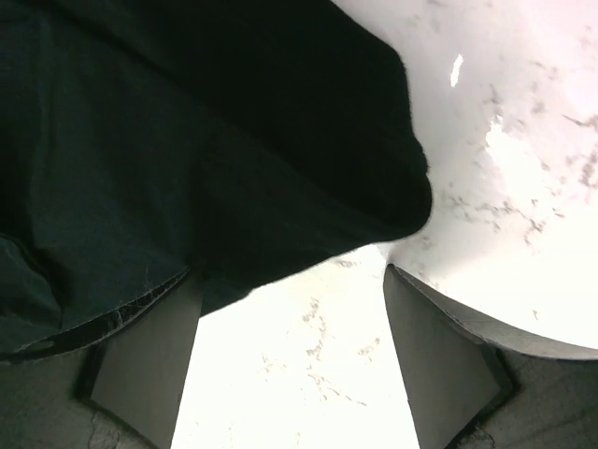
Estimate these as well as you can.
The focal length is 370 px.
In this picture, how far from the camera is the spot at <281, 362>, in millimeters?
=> ~199 millimeters.
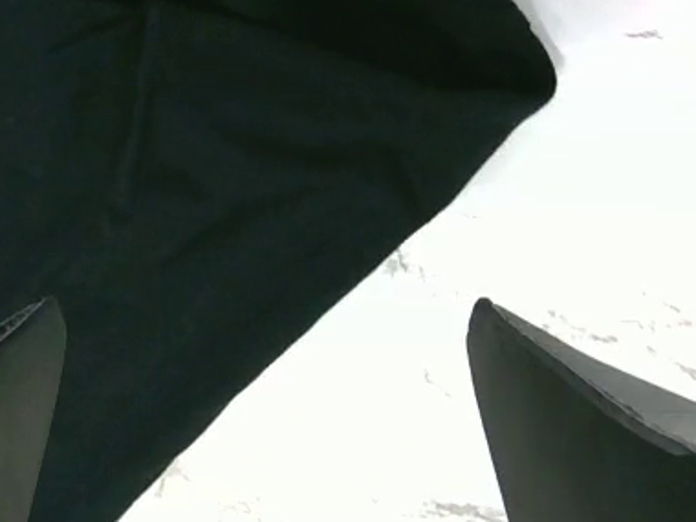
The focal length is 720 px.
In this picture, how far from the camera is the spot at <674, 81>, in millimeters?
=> ~207 millimeters.
